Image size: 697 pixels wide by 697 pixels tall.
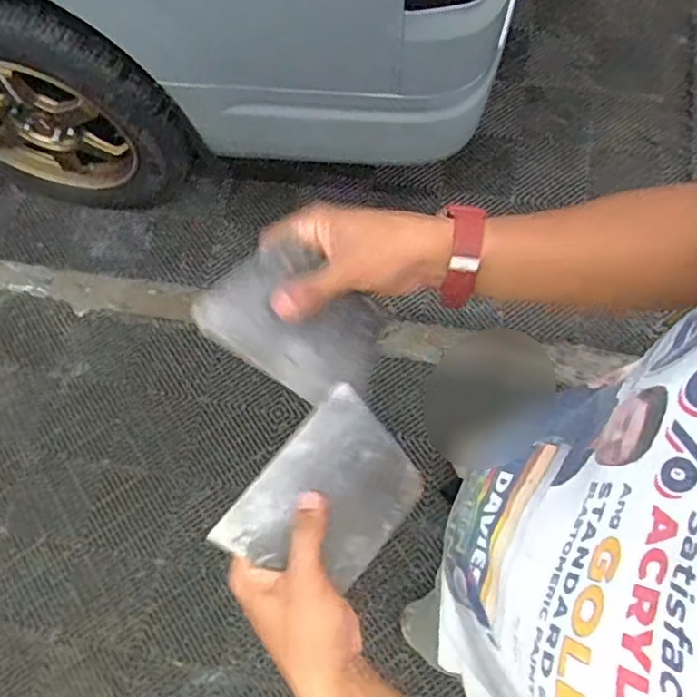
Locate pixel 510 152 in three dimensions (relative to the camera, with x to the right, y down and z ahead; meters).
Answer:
(0.463, -0.562, 1.815)

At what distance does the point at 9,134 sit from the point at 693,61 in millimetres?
1967

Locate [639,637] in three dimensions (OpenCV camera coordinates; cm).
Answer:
(12.5, 12.5, 27.4)

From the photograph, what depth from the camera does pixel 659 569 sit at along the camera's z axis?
281 millimetres

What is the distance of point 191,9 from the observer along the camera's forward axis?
1.024 metres

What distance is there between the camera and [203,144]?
147.8cm

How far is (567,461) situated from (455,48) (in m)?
0.893

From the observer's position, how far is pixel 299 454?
0.466m

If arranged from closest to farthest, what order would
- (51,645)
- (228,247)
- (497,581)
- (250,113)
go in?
(497,581) < (250,113) < (51,645) < (228,247)

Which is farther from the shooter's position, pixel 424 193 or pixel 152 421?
pixel 424 193

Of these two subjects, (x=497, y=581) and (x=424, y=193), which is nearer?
(x=497, y=581)

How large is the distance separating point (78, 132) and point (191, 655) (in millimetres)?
1263

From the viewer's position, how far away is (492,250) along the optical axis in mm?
470

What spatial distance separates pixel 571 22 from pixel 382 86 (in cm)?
114.1

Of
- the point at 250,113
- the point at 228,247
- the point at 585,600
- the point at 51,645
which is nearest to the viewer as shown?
the point at 585,600

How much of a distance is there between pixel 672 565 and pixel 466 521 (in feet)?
0.832

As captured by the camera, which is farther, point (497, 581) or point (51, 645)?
point (51, 645)

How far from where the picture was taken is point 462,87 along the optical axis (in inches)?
47.56

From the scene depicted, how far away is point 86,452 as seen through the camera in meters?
1.585

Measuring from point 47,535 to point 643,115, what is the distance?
1.978 m

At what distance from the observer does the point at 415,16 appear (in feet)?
3.327

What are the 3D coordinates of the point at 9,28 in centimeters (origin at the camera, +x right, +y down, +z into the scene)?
(-65.3, -61.6, 122.2)

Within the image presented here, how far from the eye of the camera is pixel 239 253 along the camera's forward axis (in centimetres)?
179.2
